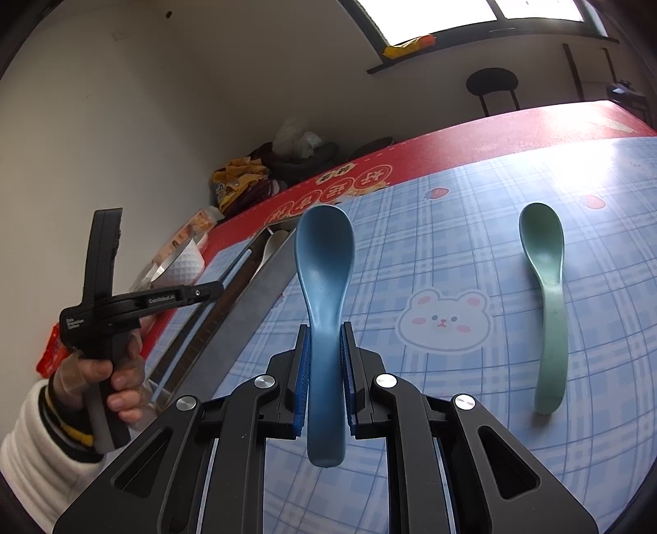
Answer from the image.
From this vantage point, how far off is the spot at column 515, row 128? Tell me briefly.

Looks like 0.271 metres.

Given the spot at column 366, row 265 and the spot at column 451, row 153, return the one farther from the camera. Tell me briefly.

The spot at column 451, row 153 sits farther back.

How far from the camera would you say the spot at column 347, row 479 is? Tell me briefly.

Its depth is about 0.108 metres.

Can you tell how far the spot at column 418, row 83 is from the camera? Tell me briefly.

Roughly 0.837 metres.

